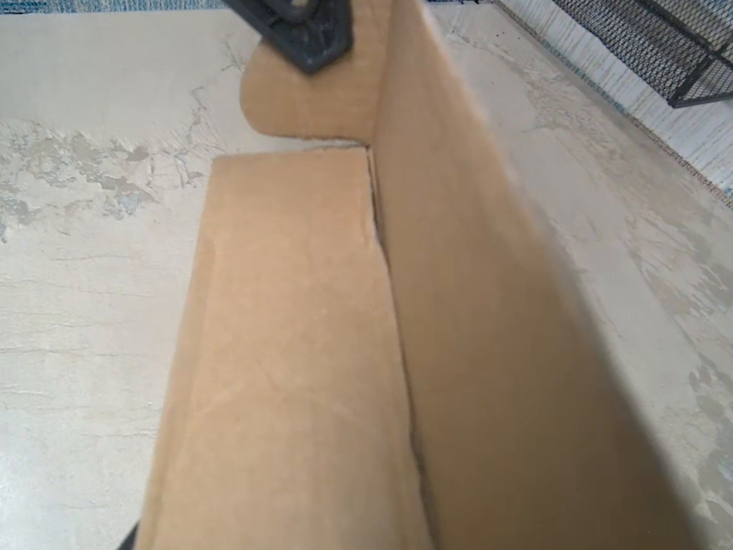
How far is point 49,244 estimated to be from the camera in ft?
0.834

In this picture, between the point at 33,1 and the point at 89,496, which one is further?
the point at 33,1

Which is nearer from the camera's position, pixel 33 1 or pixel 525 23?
pixel 33 1

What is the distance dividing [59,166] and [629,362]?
44.1 centimetres

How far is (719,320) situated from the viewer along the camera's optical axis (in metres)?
0.402

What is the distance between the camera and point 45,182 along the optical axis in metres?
0.280

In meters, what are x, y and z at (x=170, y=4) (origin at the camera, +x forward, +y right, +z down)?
(0.524, -0.255, -0.330)

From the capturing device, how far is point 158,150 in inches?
12.99

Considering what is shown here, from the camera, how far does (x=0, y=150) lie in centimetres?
28.3

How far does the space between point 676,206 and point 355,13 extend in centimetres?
47.3

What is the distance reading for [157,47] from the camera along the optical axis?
0.408 m

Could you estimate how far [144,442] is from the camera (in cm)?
21.0

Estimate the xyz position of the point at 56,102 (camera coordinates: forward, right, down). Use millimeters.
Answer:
(327, -266, -140)

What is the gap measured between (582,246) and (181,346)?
1.289ft

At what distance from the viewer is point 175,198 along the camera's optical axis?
307mm

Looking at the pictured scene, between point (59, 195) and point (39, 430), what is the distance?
163 mm

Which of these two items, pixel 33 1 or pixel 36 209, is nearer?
pixel 36 209

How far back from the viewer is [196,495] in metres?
0.064

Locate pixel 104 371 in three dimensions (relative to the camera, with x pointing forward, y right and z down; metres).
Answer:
(0.223, -0.151, 0.052)

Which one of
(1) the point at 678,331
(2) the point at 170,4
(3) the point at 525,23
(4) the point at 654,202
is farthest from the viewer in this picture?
(3) the point at 525,23

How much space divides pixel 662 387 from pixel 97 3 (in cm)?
67.1

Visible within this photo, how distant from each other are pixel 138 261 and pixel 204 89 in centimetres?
19.9

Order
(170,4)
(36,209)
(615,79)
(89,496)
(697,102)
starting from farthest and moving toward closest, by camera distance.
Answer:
(615,79) → (170,4) → (697,102) → (36,209) → (89,496)
